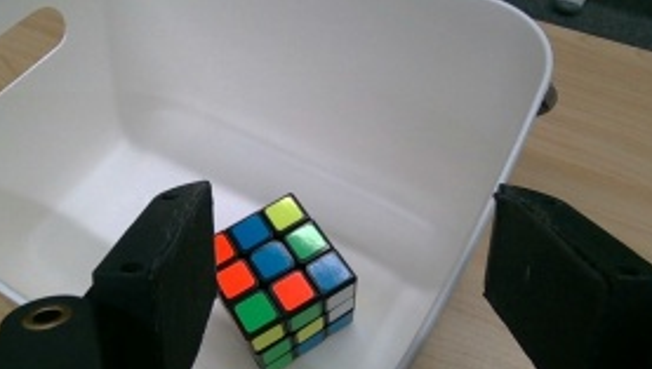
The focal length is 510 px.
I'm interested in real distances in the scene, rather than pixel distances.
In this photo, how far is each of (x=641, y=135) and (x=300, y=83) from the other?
23.4 cm

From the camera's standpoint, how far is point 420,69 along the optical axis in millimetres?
251

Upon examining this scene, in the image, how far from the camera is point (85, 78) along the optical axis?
0.32 meters

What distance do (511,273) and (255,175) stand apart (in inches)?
10.19

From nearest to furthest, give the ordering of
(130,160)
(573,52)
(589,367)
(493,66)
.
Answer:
(589,367) → (493,66) → (130,160) → (573,52)

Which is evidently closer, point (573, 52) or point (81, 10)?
point (81, 10)

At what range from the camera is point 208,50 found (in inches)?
12.66

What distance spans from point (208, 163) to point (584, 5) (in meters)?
1.44

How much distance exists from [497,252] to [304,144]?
248 mm

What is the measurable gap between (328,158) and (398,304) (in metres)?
0.10

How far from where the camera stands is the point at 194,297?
0.278 feet

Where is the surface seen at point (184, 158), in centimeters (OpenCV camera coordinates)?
(-9.7, -1.8, 34.9)

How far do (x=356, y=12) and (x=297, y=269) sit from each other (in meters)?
0.12

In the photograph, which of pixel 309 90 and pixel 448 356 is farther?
pixel 309 90

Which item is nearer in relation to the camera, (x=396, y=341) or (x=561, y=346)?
(x=561, y=346)

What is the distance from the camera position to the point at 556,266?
0.262 feet

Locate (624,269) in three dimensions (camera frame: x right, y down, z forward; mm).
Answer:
(41, 12, 71)

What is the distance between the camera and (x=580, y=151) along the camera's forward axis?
0.35 m

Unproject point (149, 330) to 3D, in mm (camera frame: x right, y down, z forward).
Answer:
(-25, 20, 70)

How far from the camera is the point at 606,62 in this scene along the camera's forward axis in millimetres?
394

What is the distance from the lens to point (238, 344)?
0.27m

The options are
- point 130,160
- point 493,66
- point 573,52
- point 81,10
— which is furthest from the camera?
point 573,52

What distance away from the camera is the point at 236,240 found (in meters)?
0.24
